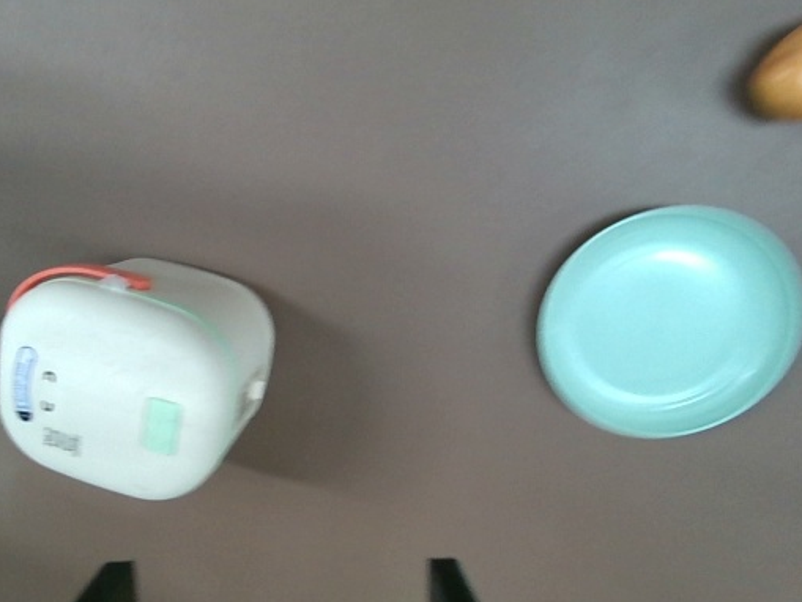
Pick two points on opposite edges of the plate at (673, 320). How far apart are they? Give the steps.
Real size ≈ 19.7 cm
Edges: (621, 221), (721, 421)
Apparent size = sqrt((721 - 621)^2 + (421 - 221)^2) = 224 px
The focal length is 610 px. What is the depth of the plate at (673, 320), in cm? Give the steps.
Depth = focal length * real size / apparent size = 610 * 19.7 / 224 = 53.6 cm
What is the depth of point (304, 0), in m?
0.52
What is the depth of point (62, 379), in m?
0.46
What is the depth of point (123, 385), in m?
0.45
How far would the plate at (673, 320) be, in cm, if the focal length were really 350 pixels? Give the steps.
Depth = focal length * real size / apparent size = 350 * 19.7 / 224 = 30.8 cm
